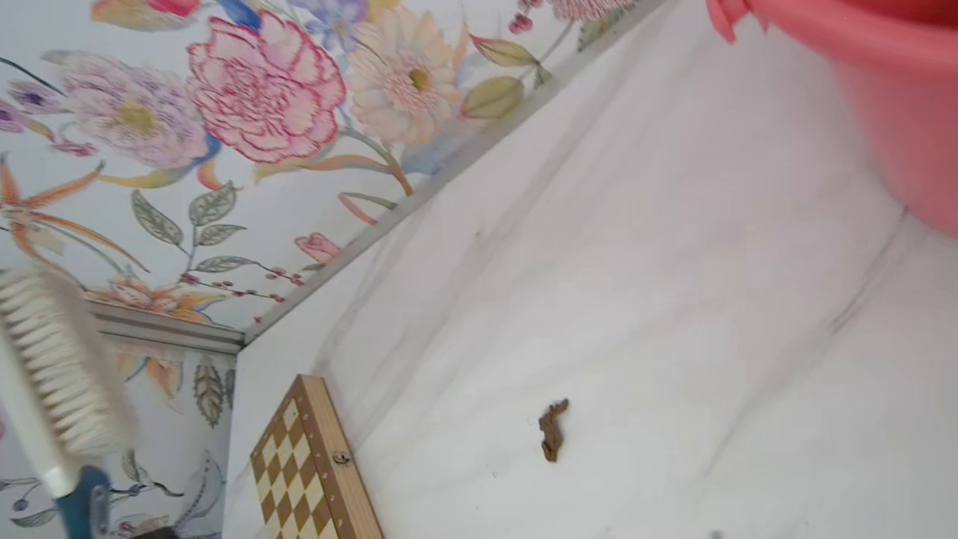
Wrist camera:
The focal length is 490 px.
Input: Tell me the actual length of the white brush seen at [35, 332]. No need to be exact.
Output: 8 cm
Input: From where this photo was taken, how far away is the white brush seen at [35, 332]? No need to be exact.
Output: 20 cm
